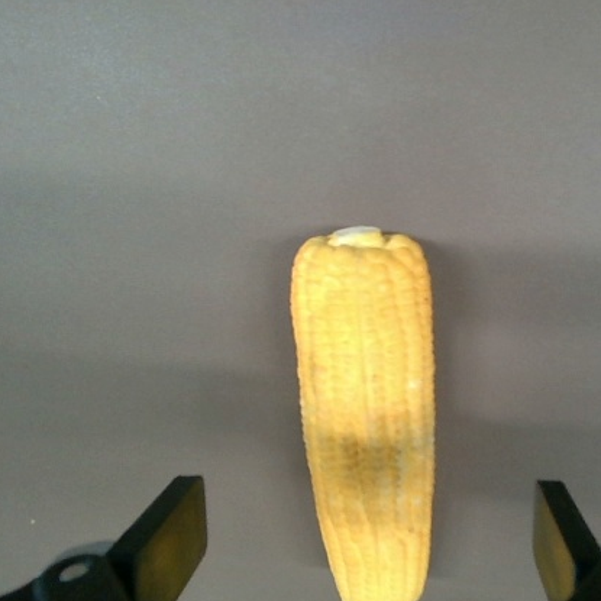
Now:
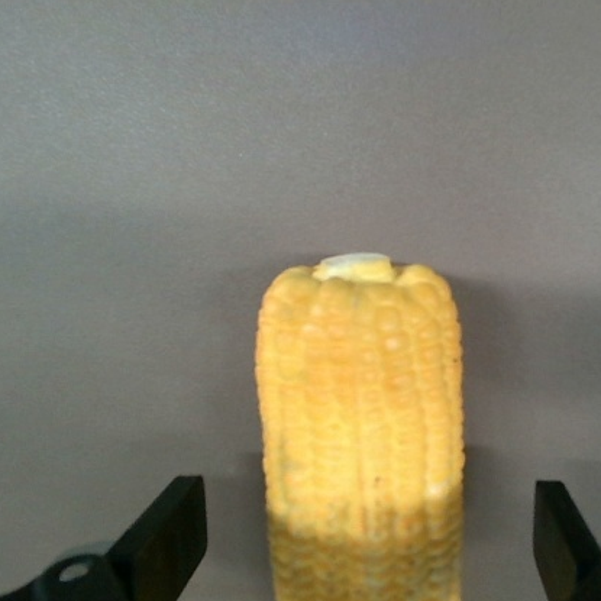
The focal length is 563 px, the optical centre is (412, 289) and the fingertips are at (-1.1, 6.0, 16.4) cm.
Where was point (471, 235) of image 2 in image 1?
[440, 209]
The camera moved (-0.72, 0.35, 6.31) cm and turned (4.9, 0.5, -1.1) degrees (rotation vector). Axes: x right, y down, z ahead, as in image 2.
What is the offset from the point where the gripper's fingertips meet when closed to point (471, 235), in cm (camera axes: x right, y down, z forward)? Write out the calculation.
In image 1: (440, 209)
Lens distortion: small
Without the rotation = (440, 209) rotated by (-4.9, -0.5, 1.1) degrees = (436, 258)
Parallax in x = 436 - 471 = -35 px
Pixels from centre = 436 - 412 = 24 px
Depth = (focal length * move right - pixels from centre * move ahead) / parallax = (563 * (-0.72) - 24 * 6.31) / (-35) = (-405.36 - 151.44) / (-35) = -556.8 / (-35) = 15.9 cm
Right of the camera = (x - centre x) * depth / focal length = (471 - 412) * 15.9 / 563 = 1.7 cm
Down from the camera = (y - centre y) * depth / focal length = (235 - 289) * 15.9 / 563 = -1.5 cm
Offset = (right, down, depth) - fingertips = (1.7, -1.5, 15.9) - (-1.1, 6.0, 16.4) = (2.8, -7.5, -0.5) cm
If I closed now, would that point be between the fingertips? no
